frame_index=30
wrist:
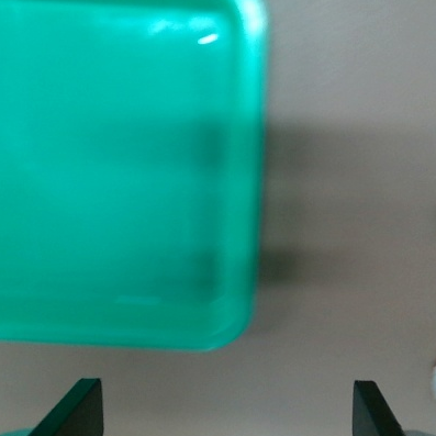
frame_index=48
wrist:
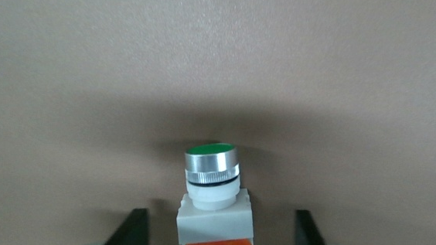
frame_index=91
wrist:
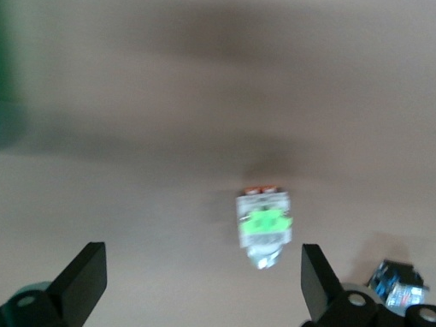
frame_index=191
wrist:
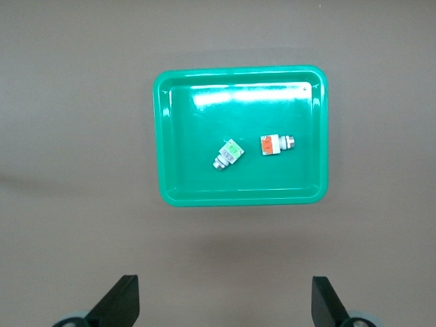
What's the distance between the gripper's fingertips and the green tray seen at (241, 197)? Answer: Approximately 41.9 cm.
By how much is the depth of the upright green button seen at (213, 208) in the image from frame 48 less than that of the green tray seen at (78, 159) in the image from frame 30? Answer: 16.1 cm.
